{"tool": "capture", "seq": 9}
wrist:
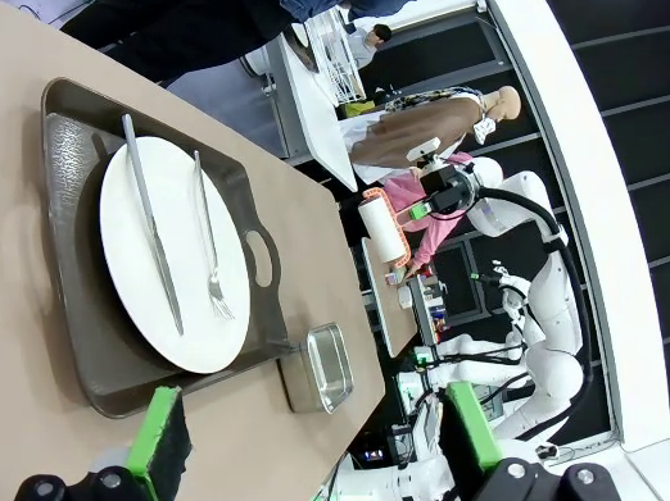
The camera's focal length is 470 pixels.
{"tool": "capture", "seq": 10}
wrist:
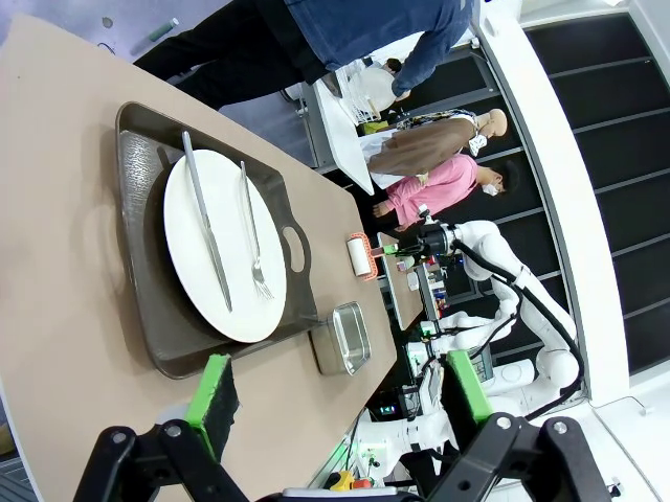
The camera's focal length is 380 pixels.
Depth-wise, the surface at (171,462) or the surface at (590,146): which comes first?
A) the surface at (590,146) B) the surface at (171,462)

B

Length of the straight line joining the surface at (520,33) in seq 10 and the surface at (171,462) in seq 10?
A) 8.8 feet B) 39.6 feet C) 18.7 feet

C

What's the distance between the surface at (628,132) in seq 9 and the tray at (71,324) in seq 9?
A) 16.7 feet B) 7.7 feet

A

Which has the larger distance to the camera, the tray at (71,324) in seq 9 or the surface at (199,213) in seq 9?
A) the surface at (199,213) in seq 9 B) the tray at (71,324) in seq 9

A

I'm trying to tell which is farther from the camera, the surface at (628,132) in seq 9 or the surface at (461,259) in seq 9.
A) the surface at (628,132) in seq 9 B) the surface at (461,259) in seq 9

B

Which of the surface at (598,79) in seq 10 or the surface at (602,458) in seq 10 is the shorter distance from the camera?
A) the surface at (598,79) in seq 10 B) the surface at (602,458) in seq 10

B

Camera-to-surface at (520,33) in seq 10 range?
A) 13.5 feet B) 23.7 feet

A

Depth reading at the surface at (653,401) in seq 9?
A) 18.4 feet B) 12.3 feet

B

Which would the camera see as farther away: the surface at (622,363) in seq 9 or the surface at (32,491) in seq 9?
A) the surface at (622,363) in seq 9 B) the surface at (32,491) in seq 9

A

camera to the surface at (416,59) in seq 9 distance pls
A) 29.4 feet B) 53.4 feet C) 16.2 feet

C

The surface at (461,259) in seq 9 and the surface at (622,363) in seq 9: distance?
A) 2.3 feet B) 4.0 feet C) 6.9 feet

C

